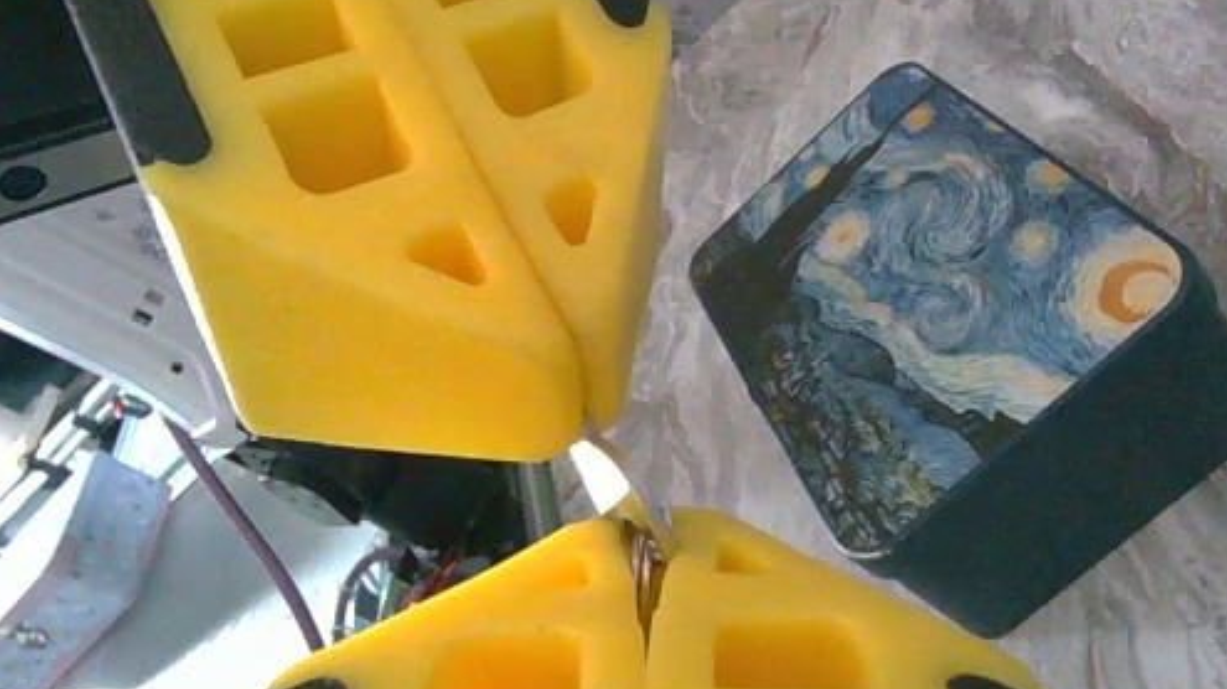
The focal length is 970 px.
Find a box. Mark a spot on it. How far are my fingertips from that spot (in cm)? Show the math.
Where the fingertips would meet: at (646, 570), depth ≈ 9.3 cm
Box: at (967, 355), depth ≈ 28.8 cm
Ahead = object depth - fingertip depth = 28.8 - 9.3 = 19.5 cm
Right of the fingertips ≈ 9.8 cm
Down from the fingertips ≈ 1.0 cm
Total distance = √(ahead² + right² + down²) = √(19.5² + 9.8² + 1.0²) = 21.8 cm
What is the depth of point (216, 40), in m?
0.083
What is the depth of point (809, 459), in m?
0.307
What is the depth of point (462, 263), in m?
0.081
